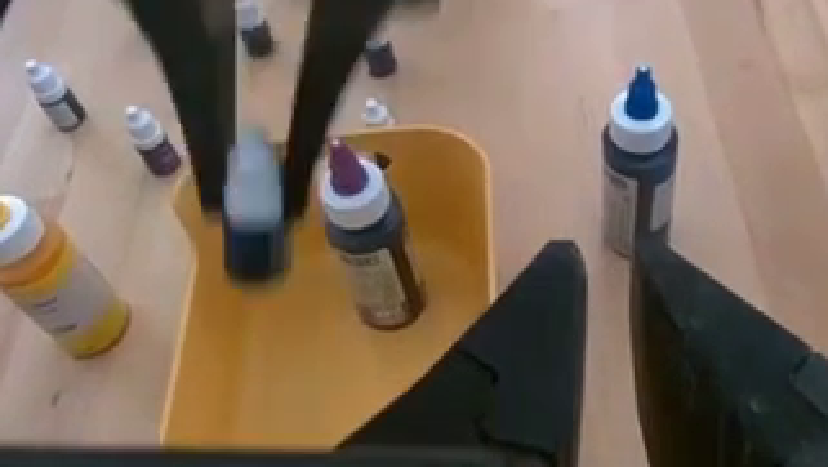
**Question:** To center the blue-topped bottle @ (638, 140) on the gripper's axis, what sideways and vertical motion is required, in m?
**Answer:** 0.037 metres right and 0.068 metres down

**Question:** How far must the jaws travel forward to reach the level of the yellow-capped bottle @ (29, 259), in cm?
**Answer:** 22.2 centimetres

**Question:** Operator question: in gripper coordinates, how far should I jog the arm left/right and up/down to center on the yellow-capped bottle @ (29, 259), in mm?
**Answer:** 224 millimetres left and 113 millimetres down

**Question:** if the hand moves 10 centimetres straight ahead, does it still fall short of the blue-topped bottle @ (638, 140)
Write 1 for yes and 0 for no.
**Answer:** 1

